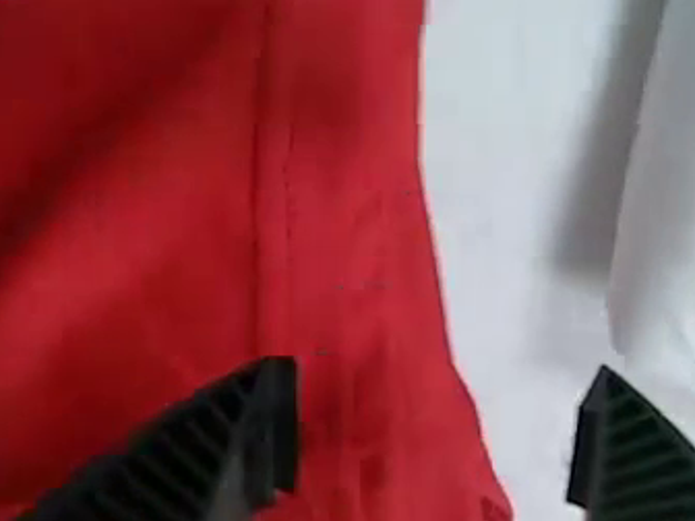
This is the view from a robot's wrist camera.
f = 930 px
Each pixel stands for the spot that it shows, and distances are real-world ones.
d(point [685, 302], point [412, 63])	64 mm
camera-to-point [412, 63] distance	165 mm
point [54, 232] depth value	164 mm
